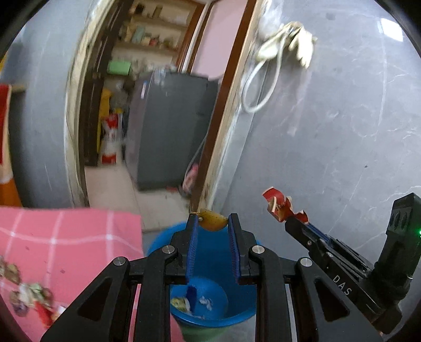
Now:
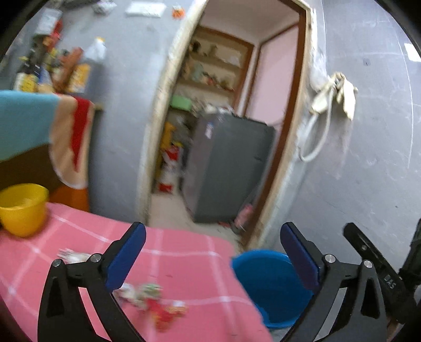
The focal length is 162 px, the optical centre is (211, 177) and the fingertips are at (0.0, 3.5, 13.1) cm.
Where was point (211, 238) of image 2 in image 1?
[113, 215]
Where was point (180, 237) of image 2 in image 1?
[80, 220]
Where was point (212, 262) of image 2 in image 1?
[107, 250]
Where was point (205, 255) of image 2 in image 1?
[102, 241]
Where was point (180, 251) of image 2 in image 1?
[77, 239]
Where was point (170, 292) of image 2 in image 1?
[61, 292]
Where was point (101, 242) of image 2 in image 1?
[11, 238]
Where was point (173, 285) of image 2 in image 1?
[64, 282]
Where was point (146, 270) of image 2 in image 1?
[43, 266]
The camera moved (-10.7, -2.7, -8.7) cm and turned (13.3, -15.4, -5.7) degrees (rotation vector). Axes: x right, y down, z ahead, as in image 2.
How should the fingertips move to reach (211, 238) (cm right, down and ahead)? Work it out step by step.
Match in image 1: (113, 215)
Lens distortion: too large to triangulate
Depth by eye ≈ 33.7 cm
Right of the camera ≈ -0.1 cm
Down from the camera ≈ 13.4 cm
From the fingertips = (right, down, depth) − fingertips = (-0.1, 13.4, 33.7) − (0.0, 3.5, 13.1) = (-0.1, 9.9, 20.6) cm
Would closing now pinch that exact spot? no
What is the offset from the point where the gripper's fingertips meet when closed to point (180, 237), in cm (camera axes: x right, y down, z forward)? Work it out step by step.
Match in image 1: (80, 220)
Lens distortion: too large to triangulate
Depth by eye ≈ 32.2 cm
Right of the camera ≈ -6.6 cm
Down from the camera ≈ 12.8 cm
From the fingertips = (right, down, depth) − fingertips = (-6.6, 12.8, 32.2) − (0.0, 3.5, 13.1) = (-6.6, 9.3, 19.1) cm
Would closing now pinch that exact spot? no
